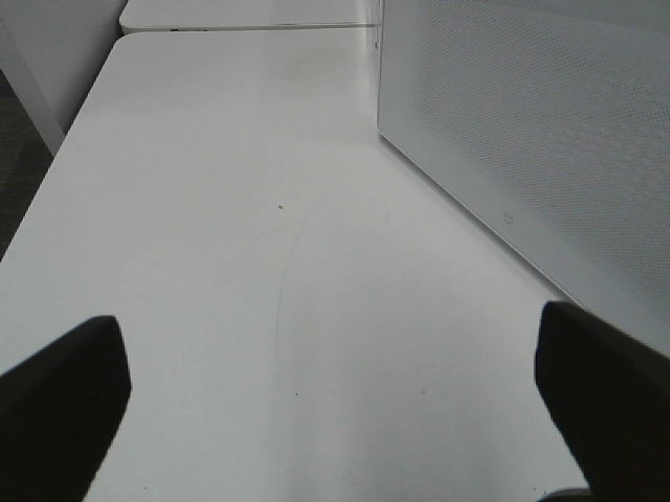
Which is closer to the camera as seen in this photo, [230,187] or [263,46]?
[230,187]

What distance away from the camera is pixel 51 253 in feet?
1.537

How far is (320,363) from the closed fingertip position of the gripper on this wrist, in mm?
280

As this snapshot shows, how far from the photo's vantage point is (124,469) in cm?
34.7

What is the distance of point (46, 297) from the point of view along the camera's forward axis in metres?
0.438

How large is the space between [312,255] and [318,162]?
12.1cm

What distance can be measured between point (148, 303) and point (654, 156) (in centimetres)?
37.6

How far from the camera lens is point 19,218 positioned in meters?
1.536

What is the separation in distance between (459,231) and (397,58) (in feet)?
0.542

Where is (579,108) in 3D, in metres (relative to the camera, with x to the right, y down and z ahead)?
(0.153, -0.074, 0.323)

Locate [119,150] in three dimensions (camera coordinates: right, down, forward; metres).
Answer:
(-0.229, -0.084, 0.558)

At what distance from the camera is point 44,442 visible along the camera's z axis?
0.090 meters

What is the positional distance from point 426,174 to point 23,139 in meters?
1.728

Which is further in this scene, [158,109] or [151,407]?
[158,109]

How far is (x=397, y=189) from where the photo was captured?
0.506m

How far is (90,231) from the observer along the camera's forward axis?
1.590 feet

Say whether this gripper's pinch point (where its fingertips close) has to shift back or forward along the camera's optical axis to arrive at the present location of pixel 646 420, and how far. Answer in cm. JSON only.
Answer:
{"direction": "back", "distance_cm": 3.6}

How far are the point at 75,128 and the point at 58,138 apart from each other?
47 mm

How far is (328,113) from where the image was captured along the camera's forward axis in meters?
0.587

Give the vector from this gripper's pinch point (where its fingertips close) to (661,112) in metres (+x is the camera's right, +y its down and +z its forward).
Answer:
(0.176, -0.094, 0.160)

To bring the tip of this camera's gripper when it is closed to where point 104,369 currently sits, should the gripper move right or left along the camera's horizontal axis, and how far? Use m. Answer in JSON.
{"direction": "left", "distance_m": 0.048}

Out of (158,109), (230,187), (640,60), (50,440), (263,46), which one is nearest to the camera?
(50,440)

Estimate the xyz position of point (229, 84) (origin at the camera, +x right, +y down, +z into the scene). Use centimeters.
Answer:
(-12.5, -17.5, 63.0)

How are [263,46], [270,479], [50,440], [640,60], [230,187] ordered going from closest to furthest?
1. [50,440]
2. [640,60]
3. [270,479]
4. [230,187]
5. [263,46]

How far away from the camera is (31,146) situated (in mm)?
1753

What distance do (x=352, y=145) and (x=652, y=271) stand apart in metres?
0.307
